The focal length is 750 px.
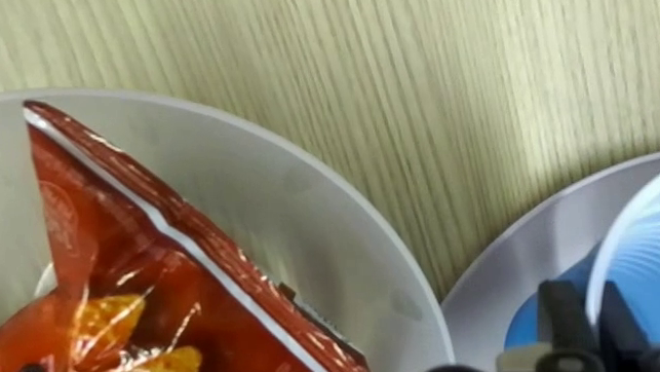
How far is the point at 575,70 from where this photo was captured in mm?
291

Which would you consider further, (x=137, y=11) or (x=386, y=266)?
(x=137, y=11)

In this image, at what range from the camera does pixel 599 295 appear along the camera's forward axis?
0.147 metres

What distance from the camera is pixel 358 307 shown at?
0.887 feet

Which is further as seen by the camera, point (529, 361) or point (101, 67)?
point (101, 67)

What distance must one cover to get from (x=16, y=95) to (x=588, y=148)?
202mm

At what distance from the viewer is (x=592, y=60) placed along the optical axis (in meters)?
0.290

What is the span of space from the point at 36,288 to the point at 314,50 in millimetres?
136

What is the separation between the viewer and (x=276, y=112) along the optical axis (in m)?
0.293

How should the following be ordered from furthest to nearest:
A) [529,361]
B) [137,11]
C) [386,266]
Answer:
[137,11] → [386,266] → [529,361]

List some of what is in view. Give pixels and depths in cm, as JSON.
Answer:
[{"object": "red bag", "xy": [166, 280], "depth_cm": 20.7}]

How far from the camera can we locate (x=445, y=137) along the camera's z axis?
0.966 ft

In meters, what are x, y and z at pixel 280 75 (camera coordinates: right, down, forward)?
(-0.017, -0.040, 0.290)

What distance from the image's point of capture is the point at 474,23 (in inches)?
11.34

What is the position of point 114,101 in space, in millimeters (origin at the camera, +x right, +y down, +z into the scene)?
(-55, -22, 211)

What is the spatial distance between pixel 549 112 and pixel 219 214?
0.133m

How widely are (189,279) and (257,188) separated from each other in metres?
0.060

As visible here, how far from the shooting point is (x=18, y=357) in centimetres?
25.1
